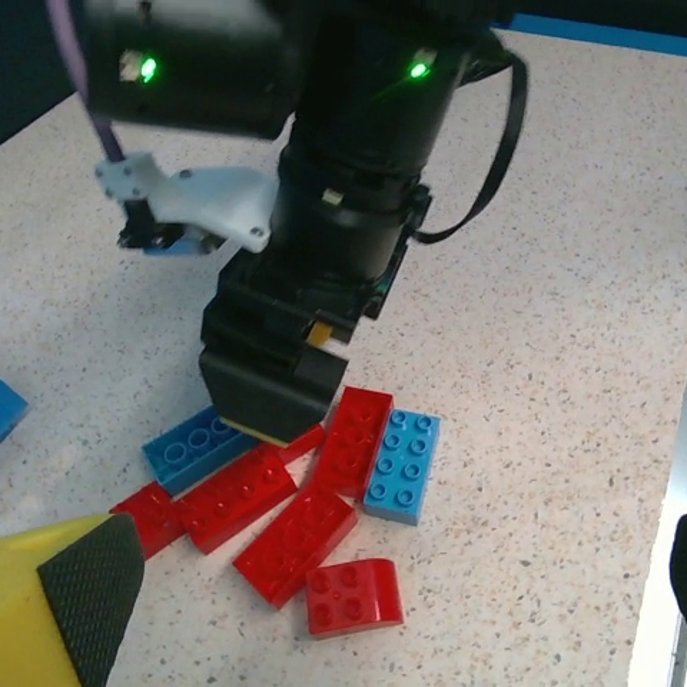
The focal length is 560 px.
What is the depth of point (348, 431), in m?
0.340
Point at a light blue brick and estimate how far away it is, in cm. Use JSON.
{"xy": [401, 464], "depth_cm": 32.8}
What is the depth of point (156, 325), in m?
0.428
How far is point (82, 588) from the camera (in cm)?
7.8
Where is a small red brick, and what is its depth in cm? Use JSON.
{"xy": [352, 598], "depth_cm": 28.4}
